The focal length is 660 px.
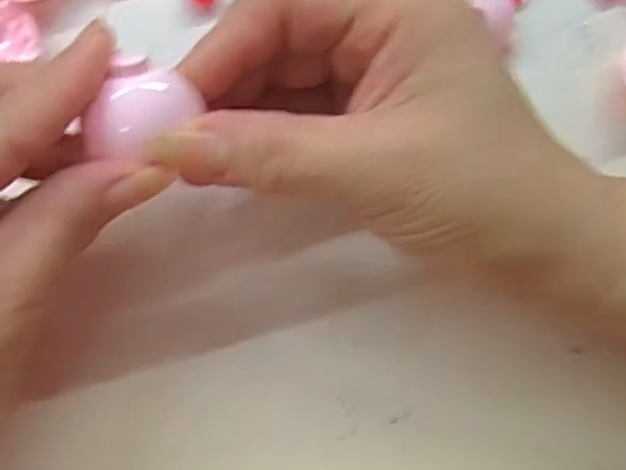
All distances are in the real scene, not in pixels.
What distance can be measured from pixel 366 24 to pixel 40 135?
0.084m

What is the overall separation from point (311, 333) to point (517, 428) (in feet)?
0.249

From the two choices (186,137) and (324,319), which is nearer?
(186,137)

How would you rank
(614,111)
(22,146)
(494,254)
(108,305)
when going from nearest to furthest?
(22,146) → (494,254) → (108,305) → (614,111)

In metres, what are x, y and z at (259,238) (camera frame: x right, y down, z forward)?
(-0.019, 0.001, 0.227)

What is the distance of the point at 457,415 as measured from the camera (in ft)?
0.753

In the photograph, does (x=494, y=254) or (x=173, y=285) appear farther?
(x=173, y=285)

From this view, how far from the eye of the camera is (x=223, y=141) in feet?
0.545

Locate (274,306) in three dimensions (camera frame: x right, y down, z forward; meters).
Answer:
(-0.014, 0.025, 0.226)

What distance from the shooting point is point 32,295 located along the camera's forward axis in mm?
152

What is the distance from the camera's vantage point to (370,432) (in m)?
0.229

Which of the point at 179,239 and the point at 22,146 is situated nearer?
the point at 22,146

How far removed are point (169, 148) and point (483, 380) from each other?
0.133m

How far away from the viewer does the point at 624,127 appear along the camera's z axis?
26.3 centimetres

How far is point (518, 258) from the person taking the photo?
0.172 metres

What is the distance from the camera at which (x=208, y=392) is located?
8.71 inches

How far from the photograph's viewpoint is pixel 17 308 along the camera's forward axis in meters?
0.148

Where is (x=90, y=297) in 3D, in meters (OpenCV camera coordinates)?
(-0.072, 0.020, 0.205)

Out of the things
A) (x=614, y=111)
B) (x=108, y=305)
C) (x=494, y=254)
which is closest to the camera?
(x=494, y=254)

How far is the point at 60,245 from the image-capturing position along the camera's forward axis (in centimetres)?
15.8

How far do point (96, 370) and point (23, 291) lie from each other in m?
0.065

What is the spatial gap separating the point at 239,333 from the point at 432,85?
0.107 meters

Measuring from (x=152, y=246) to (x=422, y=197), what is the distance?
0.320 ft
